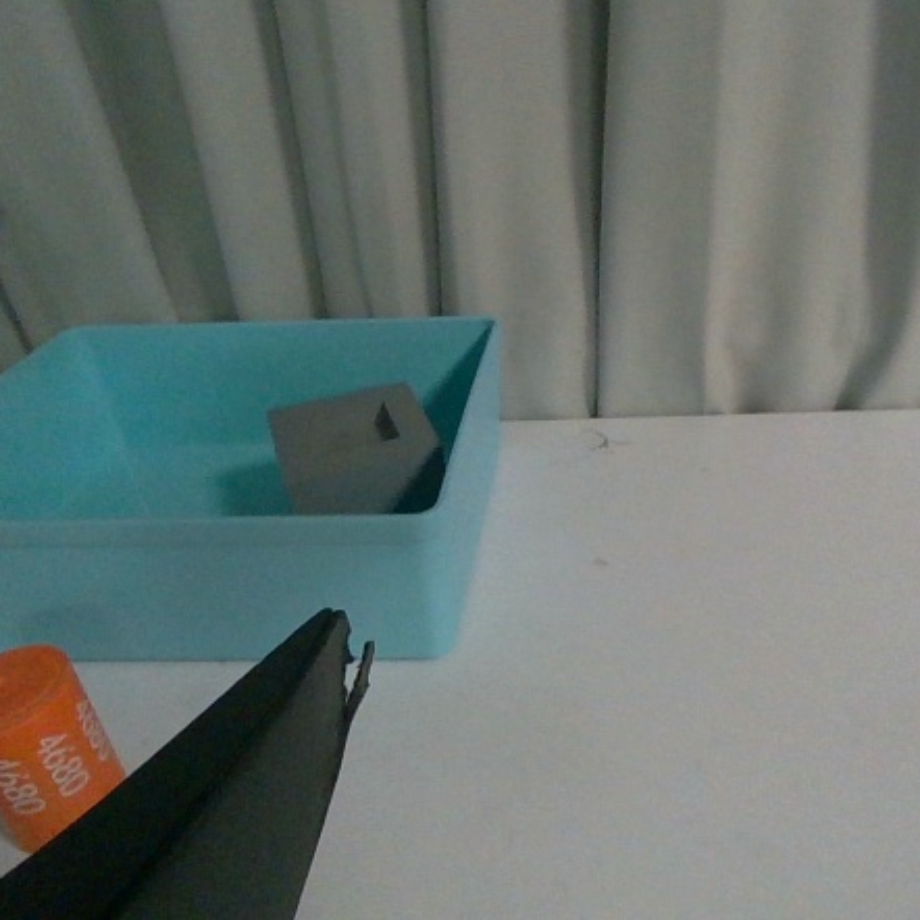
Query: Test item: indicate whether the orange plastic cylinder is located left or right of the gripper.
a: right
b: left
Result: b: left
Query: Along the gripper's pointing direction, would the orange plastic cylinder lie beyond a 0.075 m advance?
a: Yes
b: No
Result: a: Yes
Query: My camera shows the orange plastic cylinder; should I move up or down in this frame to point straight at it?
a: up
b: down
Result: b: down
